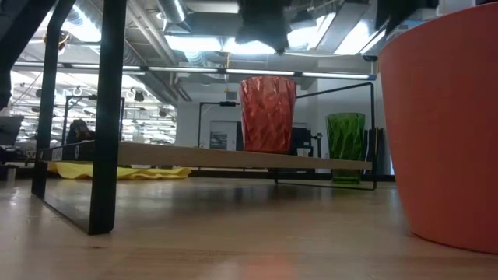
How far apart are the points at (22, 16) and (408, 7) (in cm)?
69.4
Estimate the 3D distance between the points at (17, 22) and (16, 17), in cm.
0.8
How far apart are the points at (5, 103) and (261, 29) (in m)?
0.43
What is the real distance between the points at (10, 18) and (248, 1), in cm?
35.9
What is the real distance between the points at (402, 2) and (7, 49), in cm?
72.8
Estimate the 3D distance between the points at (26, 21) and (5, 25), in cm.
2.7
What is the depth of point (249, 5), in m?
0.44
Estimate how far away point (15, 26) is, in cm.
38.1
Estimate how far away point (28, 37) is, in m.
0.41
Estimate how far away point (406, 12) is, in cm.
52.8
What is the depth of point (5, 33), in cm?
37.3
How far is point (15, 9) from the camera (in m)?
0.38
